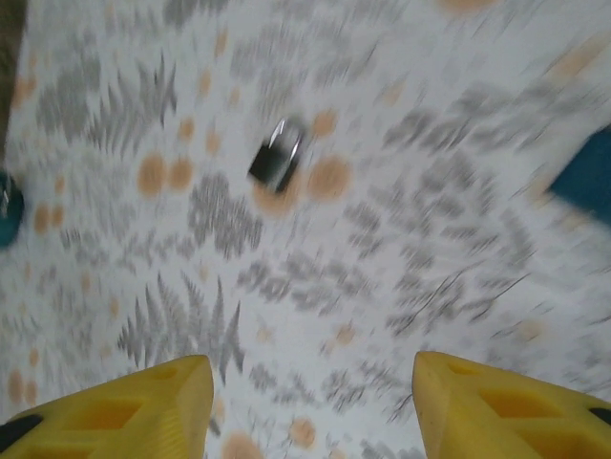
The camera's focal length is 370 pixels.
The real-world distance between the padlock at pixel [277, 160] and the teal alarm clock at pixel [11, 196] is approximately 411 millimeters.
